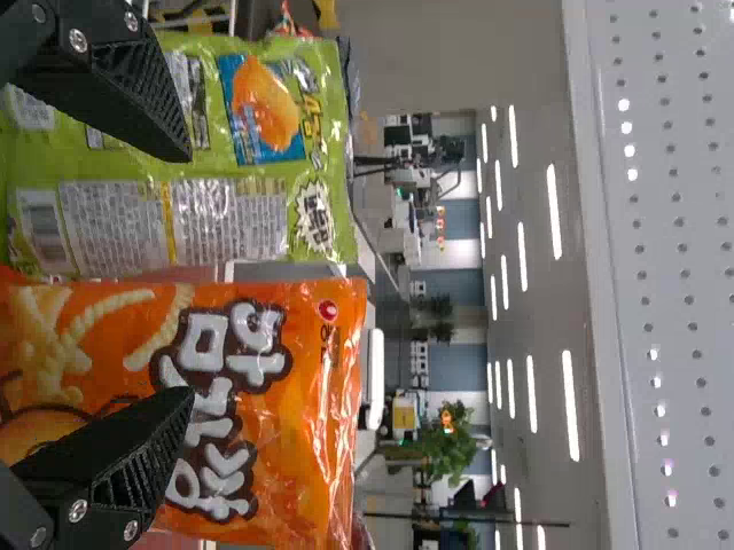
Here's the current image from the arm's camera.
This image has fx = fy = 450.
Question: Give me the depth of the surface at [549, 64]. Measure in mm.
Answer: 2087 mm

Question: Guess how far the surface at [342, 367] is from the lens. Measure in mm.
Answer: 267 mm

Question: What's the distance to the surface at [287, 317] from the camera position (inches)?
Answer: 10.0 in

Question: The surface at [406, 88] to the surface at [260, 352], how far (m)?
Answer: 2.242 m

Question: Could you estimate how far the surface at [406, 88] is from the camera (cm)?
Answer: 225.1 cm

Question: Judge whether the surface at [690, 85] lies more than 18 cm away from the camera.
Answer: yes

